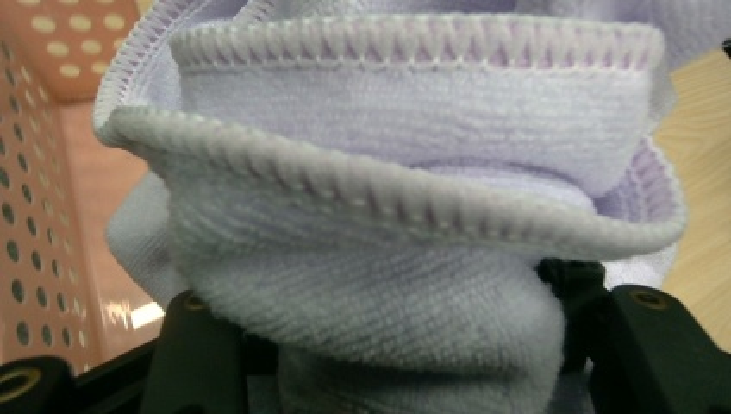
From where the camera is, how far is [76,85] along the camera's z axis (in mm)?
219

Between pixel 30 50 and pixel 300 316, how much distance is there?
0.762 feet

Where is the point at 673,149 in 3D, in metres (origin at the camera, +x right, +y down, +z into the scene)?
(0.347, -0.066, 0.419)

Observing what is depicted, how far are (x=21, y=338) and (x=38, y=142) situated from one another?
103 millimetres

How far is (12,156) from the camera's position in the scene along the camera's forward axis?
0.159 m

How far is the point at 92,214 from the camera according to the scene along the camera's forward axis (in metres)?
0.209

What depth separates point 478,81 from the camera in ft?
0.168

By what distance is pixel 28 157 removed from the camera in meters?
0.171

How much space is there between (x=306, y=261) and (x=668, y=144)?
1.669ft

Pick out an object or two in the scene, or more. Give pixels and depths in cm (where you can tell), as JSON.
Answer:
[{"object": "stitched cloth", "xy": [388, 207]}, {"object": "basket wall", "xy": [33, 199], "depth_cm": 16.6}]

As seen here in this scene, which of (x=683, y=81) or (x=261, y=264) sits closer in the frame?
(x=261, y=264)

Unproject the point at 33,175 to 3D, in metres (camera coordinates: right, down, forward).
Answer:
(-0.153, -0.015, 0.171)

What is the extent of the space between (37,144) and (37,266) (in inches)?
2.58

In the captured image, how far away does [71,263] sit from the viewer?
0.184 m

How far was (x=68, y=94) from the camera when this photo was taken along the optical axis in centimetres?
22.1

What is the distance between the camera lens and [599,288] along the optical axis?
0.243ft

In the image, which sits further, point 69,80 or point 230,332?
point 69,80

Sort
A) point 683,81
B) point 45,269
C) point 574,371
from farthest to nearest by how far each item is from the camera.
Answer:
point 683,81, point 45,269, point 574,371
